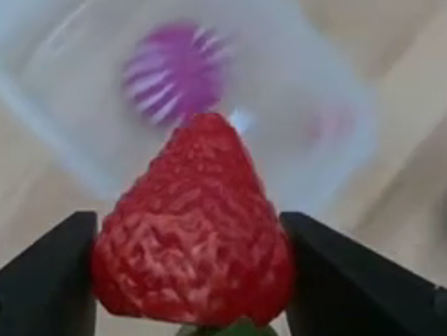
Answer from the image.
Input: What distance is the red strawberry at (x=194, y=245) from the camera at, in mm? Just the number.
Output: 86
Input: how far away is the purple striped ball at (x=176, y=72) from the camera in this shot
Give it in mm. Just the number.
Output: 298
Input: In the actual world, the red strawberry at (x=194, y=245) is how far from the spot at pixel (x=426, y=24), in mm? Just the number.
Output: 356
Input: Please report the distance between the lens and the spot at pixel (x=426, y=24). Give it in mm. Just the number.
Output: 399
